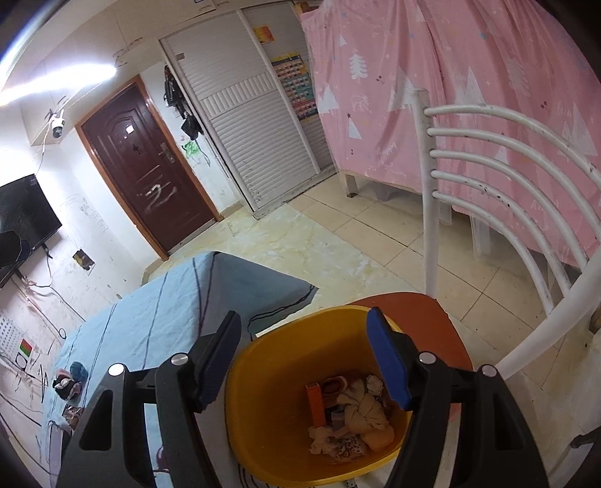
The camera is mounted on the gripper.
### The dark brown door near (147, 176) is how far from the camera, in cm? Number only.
197.7

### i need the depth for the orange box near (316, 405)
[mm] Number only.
350

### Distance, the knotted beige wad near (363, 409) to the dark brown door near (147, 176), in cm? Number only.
267.5

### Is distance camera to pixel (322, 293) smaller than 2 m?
yes

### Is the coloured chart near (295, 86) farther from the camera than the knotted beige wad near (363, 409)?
yes

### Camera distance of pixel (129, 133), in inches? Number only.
65.4

